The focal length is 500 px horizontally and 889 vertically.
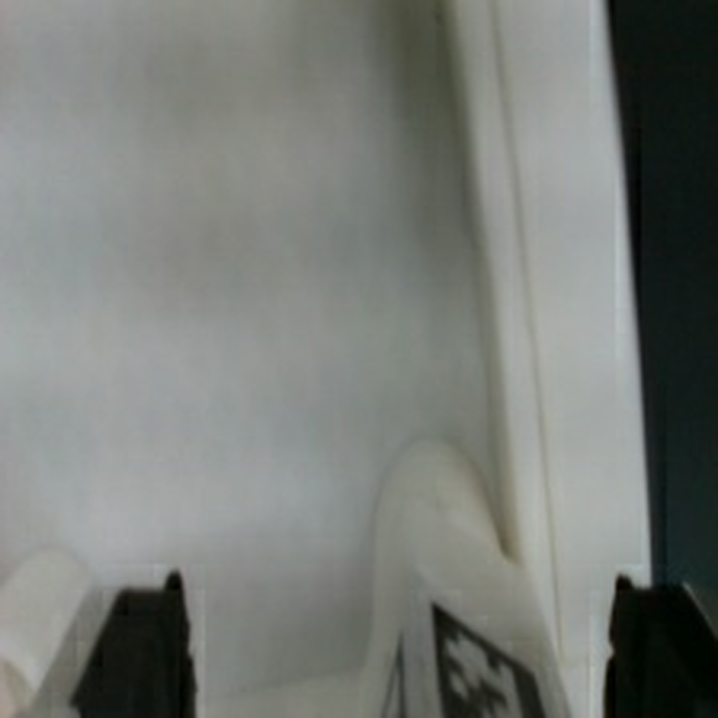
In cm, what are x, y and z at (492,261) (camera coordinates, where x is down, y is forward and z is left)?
(-1.1, 10.6, -2.7)

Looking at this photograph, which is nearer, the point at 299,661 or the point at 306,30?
the point at 306,30

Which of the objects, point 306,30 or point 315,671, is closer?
point 306,30

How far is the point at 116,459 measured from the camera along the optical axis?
0.146 metres

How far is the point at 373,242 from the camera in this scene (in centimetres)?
13.3

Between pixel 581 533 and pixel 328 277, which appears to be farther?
pixel 328 277

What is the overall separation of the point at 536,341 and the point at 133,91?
0.347 feet

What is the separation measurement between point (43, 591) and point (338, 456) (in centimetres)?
8.7

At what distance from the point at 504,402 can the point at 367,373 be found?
4.1 centimetres

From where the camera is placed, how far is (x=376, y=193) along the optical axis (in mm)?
131

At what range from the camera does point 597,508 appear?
112 mm

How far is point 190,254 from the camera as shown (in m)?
0.136

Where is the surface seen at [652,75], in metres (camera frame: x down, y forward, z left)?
(-0.038, 0.124, -0.071)

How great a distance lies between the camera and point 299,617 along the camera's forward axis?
0.149 meters

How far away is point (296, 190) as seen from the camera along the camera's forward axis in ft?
0.434

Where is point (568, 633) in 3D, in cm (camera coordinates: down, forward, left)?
(3.6, 11.7, -4.7)

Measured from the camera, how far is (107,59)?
13.1 centimetres

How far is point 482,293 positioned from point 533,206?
0.025 m

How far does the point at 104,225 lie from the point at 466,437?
0.103m

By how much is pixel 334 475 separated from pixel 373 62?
63 millimetres

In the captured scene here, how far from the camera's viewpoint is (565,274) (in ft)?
0.345
